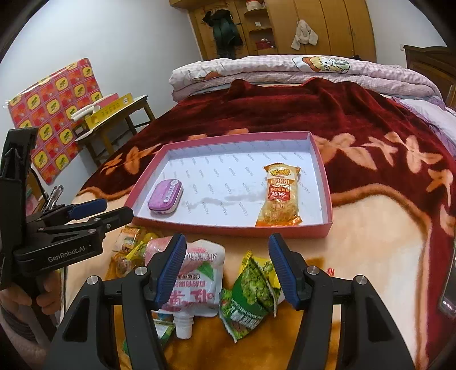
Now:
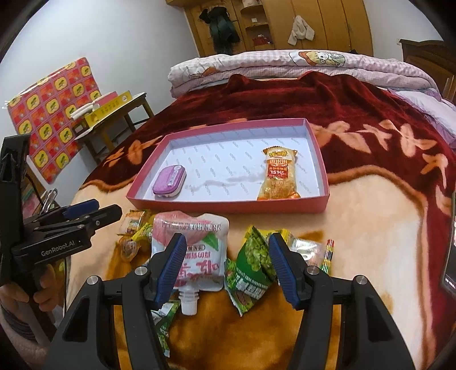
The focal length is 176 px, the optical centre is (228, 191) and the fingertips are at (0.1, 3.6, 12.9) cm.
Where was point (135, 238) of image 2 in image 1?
[130, 257]
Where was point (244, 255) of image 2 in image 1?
[240, 286]
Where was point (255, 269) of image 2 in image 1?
[251, 302]
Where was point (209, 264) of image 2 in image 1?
[204, 293]
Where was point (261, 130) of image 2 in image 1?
[262, 143]
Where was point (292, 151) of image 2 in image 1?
[295, 169]
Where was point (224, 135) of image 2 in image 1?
[224, 147]
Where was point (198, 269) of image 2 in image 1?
[193, 298]
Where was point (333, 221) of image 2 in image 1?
[335, 246]
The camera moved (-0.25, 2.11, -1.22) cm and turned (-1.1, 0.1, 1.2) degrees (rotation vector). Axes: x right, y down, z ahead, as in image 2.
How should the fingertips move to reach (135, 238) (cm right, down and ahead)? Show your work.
In image 1: (130, 257)
Lens distortion: too large to triangulate
Depth by eye ≈ 19.2 cm
Right of the camera ≈ -11.6 cm
Down from the camera ≈ 5.9 cm
Offset = (right, down, depth) − fingertips = (-11.6, 5.9, 19.2) − (0.1, 3.6, 12.9) = (-11.7, 2.3, 6.3) cm
Is that point where the fingertips would close? no
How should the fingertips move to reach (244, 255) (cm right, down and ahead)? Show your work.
In image 1: (240, 286)
Lens distortion: too large to triangulate
Depth by eye ≈ 14.2 cm
Right of the camera ≈ 1.4 cm
Down from the camera ≈ 5.4 cm
Offset = (right, down, depth) − fingertips = (1.4, 5.4, 14.2) − (0.1, 3.6, 12.9) = (1.3, 1.8, 1.3) cm
Is that point where the fingertips would close? no
